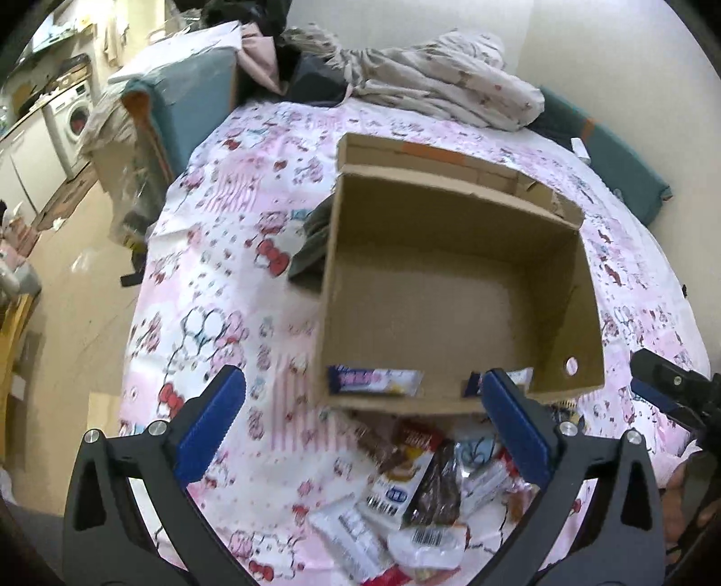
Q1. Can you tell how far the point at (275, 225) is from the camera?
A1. about 36.5 cm

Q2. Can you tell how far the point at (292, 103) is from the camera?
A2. about 67.0 cm

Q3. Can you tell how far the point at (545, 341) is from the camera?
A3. about 29.1 cm

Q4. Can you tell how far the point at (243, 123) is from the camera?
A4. about 56.4 cm

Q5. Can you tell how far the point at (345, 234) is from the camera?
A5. about 30.2 cm

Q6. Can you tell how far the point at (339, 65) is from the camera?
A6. about 83.4 cm

